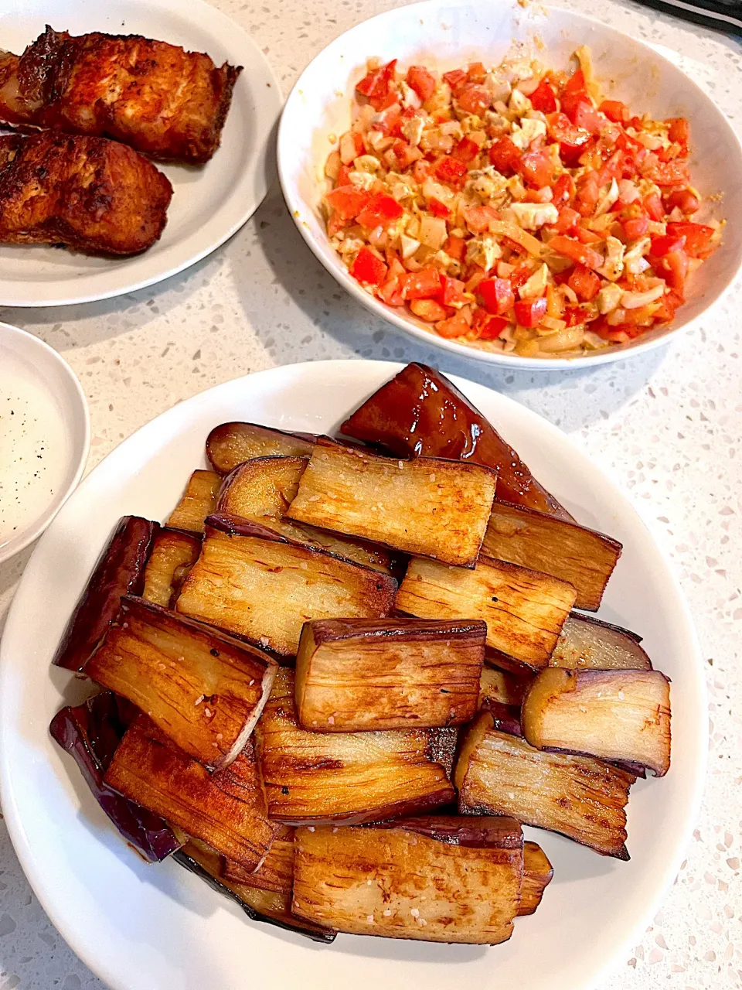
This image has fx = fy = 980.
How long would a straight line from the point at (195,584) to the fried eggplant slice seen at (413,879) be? 13.1cm
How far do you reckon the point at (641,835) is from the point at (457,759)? 8.5cm
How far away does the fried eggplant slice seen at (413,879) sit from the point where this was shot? 34.3cm
